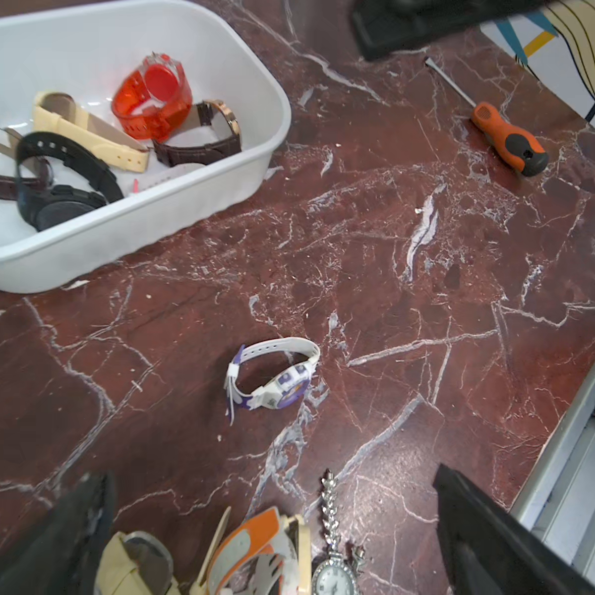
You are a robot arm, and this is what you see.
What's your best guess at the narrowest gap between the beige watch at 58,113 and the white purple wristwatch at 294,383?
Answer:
6 in
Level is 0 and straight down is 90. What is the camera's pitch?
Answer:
61°
